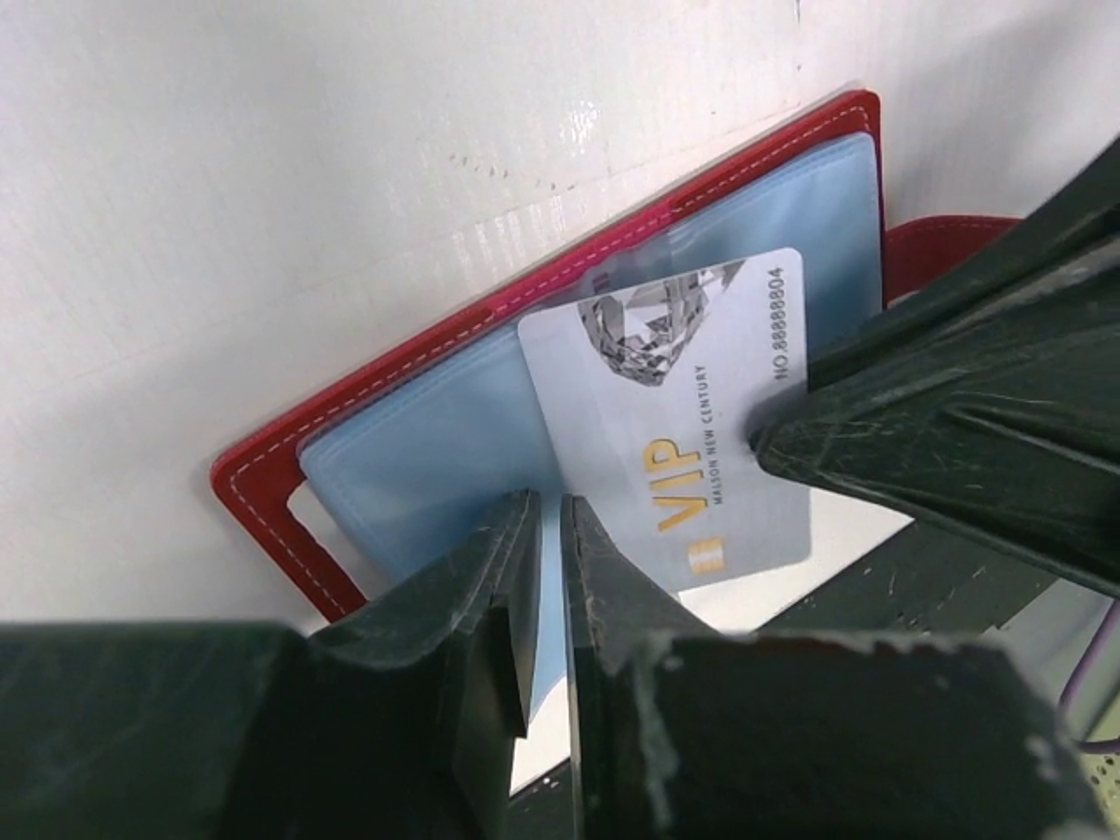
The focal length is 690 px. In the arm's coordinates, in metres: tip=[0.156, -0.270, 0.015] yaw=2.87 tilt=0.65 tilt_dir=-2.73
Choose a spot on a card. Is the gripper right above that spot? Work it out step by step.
Card: at (655, 375)
Spot straight below the gripper: (546, 500)
Offset right in the image ≈ 0.021 m
Offset up in the image ≈ 0.029 m
Image right, in the arm's axes = (cos(yaw), sin(yaw)) = (cos(2.87), sin(2.87)) = (-0.963, 0.268)
Image up, in the arm's axes = (-sin(yaw), cos(yaw)) = (-0.268, -0.963)
Move = offset right · image right + offset up · image up = 0.021 · (-0.963, 0.268) + 0.029 · (-0.268, -0.963) = (-0.028, -0.022) m
New position = tip + move = (0.156, -0.270) + (-0.028, -0.022) = (0.128, -0.292) m
Distance to move = √((-0.028)² + (-0.022)²) = 0.036 m
Lined up (within 0.02 m)? 0.036 ≥ 0.02, so no
